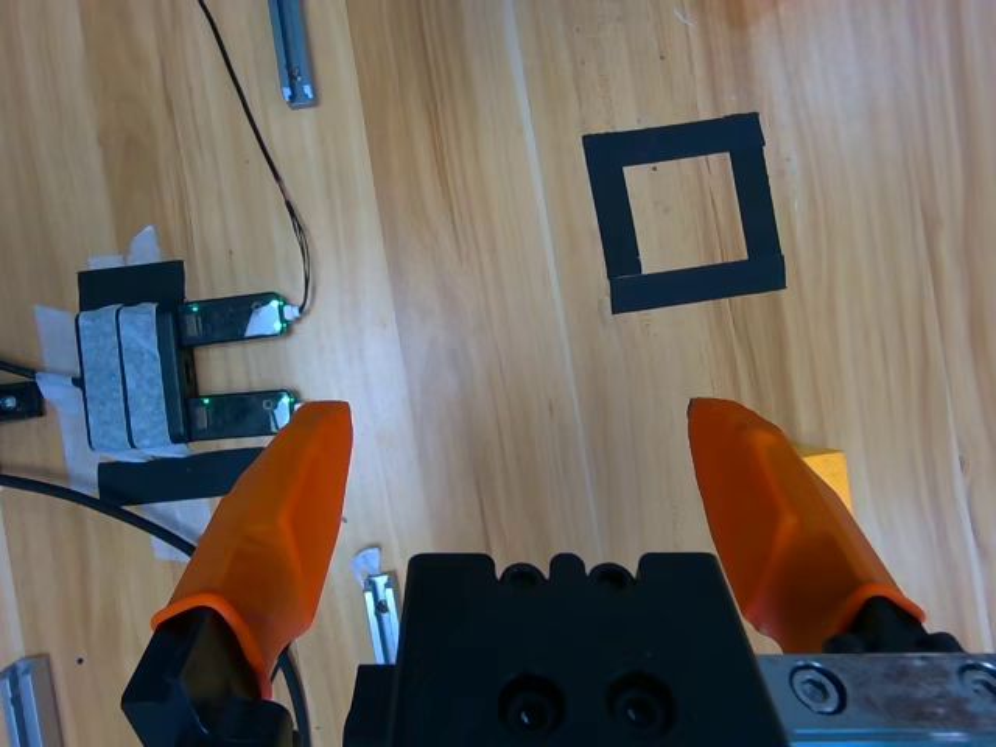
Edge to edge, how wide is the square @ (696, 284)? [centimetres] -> around 10.3 cm
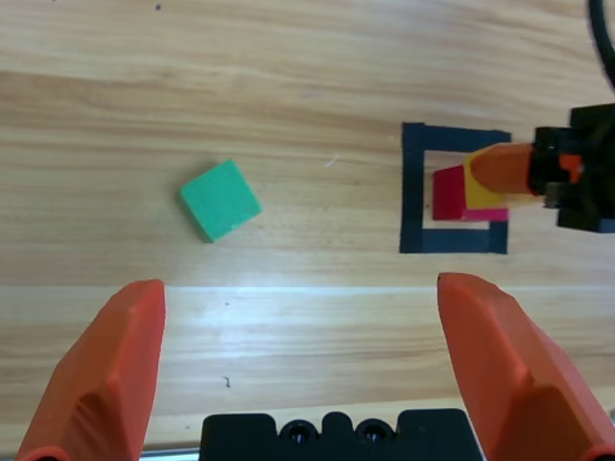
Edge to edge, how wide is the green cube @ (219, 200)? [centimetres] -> around 4.4 cm
